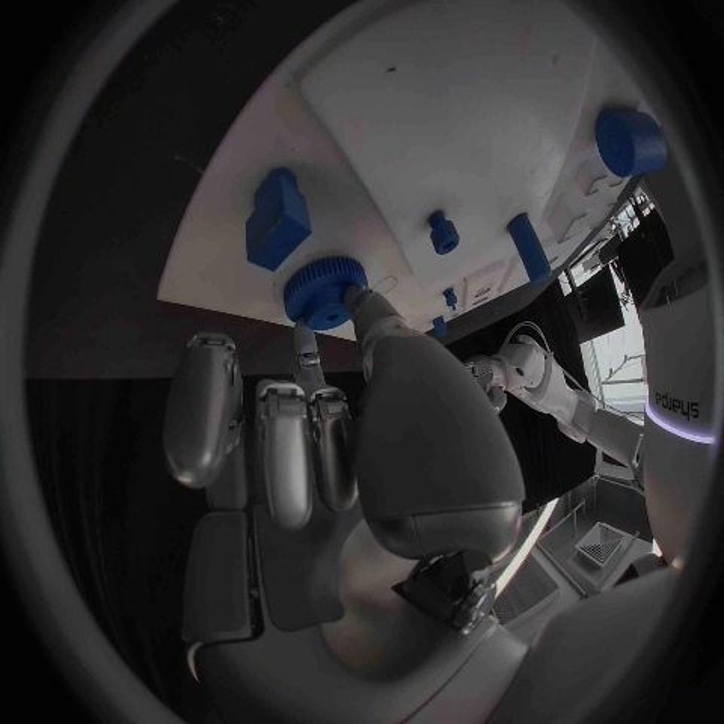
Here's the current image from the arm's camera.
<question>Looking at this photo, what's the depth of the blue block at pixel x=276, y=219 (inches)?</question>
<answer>around 2.0 inches</answer>
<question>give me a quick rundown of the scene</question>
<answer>Fisheye wrist view of a grey robot hand pinching a blue gear at a pale board or tabletop with several other blue parts on it. Another robot arm and a white robot body with a lit purple-white band are on the right. The surroundings are mostly dark, with a brighter area behind the robot.</answer>
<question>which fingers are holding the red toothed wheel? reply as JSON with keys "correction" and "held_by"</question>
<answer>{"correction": "the toothed wheel is blue, not red", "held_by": "thumb and one finger of the robot hand"}</answer>
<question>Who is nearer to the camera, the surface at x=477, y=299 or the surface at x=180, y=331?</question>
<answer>the surface at x=180, y=331</answer>
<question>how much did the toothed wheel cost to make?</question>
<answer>Can't tell the cost of the toothed wheel from a photo.</answer>
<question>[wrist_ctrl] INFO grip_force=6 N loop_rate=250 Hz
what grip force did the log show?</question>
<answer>The log shows a grip force of 6 N.</answer>
